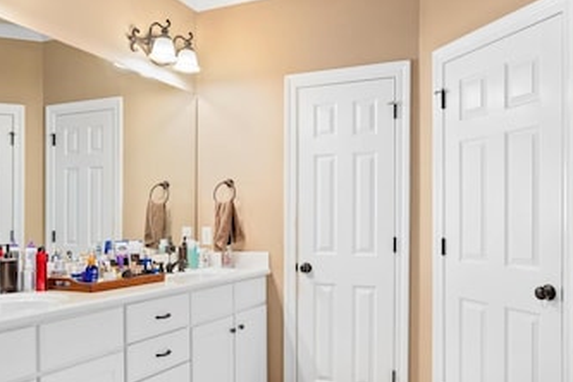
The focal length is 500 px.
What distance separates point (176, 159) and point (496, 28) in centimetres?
203

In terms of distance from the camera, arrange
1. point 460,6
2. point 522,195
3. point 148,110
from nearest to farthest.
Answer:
point 522,195 → point 460,6 → point 148,110

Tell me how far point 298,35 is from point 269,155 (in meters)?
0.78

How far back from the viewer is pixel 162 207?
317cm

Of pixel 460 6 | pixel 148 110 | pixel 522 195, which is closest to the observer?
pixel 522 195

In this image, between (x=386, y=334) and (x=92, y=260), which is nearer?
(x=92, y=260)

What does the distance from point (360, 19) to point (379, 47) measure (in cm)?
22

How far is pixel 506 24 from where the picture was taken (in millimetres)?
2278

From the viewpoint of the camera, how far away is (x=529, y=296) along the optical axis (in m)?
2.11

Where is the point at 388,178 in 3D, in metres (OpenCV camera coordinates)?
(0.60, -0.07, 2.91)

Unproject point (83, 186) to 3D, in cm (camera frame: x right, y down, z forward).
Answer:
(-108, -2, 268)

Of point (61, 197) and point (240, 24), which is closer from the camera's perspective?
point (61, 197)

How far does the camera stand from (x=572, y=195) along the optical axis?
194 cm

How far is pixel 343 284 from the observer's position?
2979mm

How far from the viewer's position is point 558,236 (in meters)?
2.00

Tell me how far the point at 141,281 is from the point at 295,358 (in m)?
1.13

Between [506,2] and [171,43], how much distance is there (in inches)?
75.8

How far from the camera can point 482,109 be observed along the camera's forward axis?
2.43m

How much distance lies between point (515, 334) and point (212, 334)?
1493mm

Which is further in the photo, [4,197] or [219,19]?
[219,19]

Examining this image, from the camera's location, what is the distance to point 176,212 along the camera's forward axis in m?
3.26

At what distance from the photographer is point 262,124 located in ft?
10.7

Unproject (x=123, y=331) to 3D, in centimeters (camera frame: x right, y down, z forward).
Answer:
(-68, 59, 204)
